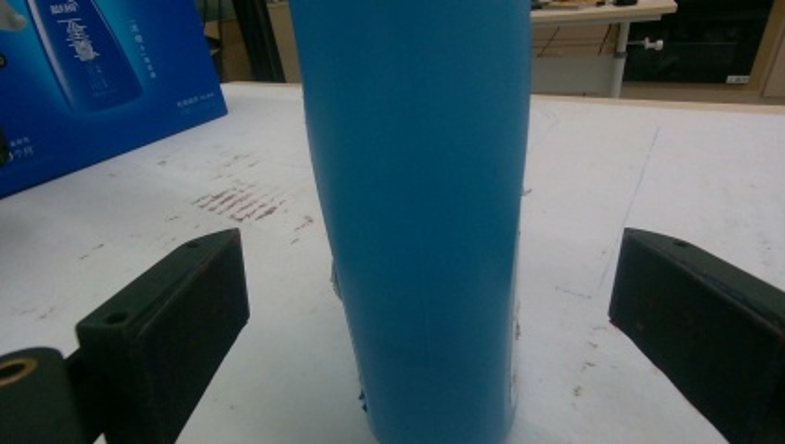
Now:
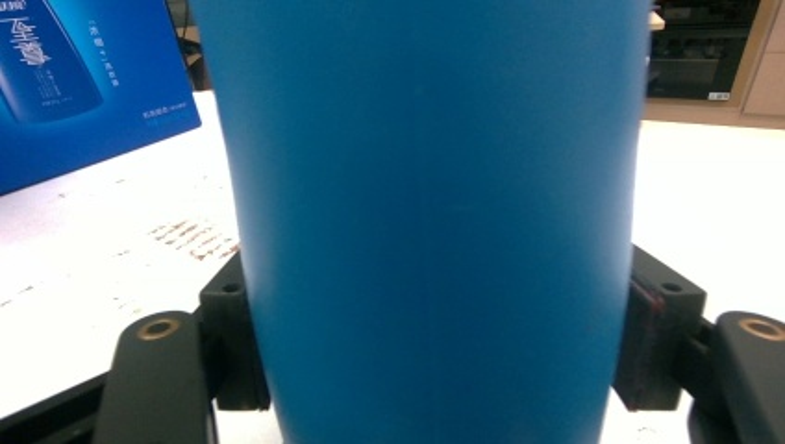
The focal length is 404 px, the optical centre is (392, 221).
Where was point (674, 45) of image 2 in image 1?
[694, 28]
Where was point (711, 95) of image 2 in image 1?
[730, 78]
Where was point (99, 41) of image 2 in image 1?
[139, 38]
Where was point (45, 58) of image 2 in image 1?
[94, 54]
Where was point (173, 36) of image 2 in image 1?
[202, 31]
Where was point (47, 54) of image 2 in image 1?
[96, 51]
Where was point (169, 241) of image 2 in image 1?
[211, 208]
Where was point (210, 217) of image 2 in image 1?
[244, 188]
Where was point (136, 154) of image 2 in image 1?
[172, 140]
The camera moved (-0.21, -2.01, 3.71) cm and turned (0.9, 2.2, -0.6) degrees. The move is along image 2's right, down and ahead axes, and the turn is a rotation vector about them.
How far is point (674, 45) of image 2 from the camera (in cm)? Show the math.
Match in image 1: (694, 28)
Lens distortion: small
Without the rotation = (694, 28) rotated by (-0.9, -2.2, 0.6) degrees = (670, 44)
Shift in x = 670 - 674 = -4 px, too small to triangulate
Estimated depth ≈ 190.2 cm
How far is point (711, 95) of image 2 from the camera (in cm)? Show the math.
Match in image 1: (730, 78)
Lens distortion: small
Without the rotation = (730, 78) rotated by (-0.9, -2.2, 0.6) degrees = (704, 93)
Shift in x = 704 - 711 = -7 px, too small to triangulate
Estimated depth ≈ 176.0 cm
